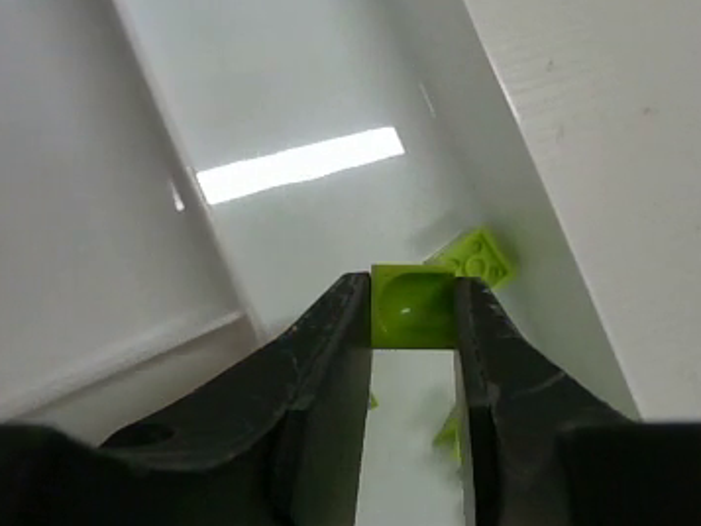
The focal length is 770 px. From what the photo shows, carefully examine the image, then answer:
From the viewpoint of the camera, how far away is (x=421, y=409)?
20.7 centimetres

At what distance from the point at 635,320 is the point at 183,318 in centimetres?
12.8

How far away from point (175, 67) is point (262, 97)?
2.2 cm

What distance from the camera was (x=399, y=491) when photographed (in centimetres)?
20.5

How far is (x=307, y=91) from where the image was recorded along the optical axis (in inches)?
8.06

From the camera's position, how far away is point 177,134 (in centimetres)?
19.0

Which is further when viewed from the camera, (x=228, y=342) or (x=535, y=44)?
(x=535, y=44)

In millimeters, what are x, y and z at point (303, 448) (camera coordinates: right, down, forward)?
(-5, 19, 82)

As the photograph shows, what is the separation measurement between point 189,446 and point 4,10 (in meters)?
0.156

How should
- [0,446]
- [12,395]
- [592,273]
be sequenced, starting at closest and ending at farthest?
[0,446] → [12,395] → [592,273]

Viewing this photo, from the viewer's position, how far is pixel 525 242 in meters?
0.197

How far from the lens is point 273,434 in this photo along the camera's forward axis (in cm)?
7.8

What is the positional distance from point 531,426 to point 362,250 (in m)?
0.131

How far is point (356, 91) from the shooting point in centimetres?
20.7

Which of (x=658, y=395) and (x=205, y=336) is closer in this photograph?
(x=205, y=336)

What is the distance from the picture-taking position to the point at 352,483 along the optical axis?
0.124m

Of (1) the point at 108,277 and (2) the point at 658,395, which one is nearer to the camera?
(1) the point at 108,277

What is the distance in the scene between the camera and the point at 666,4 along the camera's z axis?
0.755 feet

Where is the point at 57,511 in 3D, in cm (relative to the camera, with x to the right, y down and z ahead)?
(-1.4, 1.2, 4.1)

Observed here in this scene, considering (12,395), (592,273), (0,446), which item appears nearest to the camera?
(0,446)

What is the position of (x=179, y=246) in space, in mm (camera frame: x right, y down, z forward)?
(-41, -4, 196)

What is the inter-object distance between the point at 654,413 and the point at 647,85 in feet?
0.330
